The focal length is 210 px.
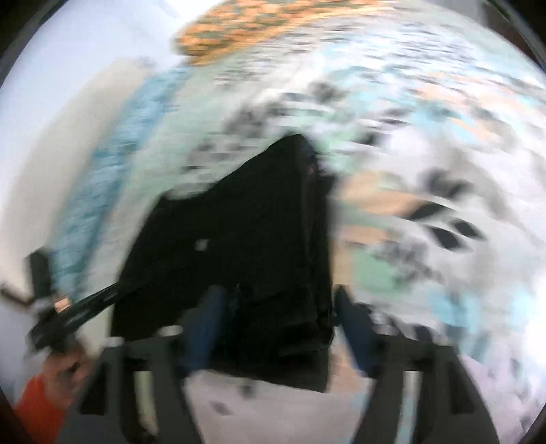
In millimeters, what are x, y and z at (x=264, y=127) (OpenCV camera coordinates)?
(-18, -168, 299)

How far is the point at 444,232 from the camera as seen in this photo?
0.425 feet

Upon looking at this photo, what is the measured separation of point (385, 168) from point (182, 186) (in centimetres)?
34.1

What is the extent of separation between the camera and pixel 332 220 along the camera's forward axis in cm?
18.8

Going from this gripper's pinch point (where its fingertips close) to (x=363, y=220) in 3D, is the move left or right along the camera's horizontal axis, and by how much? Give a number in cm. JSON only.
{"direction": "right", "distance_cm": 7.6}

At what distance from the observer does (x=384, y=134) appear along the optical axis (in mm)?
190

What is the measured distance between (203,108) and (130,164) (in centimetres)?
42.5

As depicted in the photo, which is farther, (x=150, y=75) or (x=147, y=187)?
(x=150, y=75)

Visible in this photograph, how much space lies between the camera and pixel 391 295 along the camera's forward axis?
0.447 ft

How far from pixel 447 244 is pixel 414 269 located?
0.04m

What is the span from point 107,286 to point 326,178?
55.7 cm

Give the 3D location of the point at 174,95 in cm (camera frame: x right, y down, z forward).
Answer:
(-51.6, -70.9, 80.0)

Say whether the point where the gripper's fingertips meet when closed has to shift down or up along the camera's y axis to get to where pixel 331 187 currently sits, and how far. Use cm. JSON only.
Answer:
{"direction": "up", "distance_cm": 8.4}

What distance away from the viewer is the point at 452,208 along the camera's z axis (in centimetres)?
13.1

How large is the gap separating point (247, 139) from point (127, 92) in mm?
1341

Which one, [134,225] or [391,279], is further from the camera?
[134,225]

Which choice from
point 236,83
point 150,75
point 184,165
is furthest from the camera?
point 150,75

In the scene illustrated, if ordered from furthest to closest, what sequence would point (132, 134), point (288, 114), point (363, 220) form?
point (132, 134) → point (288, 114) → point (363, 220)

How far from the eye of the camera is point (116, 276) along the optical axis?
388 millimetres

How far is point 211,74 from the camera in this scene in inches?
25.10

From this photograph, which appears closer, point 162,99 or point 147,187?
point 147,187

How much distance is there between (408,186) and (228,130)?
12.66 inches

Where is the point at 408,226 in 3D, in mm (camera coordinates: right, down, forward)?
(109, -7, 149)

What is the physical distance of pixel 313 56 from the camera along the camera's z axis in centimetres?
32.2

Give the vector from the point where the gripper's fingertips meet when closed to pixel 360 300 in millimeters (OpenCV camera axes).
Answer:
(64, 14, 18)

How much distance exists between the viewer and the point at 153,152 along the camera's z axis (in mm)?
535

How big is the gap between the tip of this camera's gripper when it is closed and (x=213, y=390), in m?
0.15
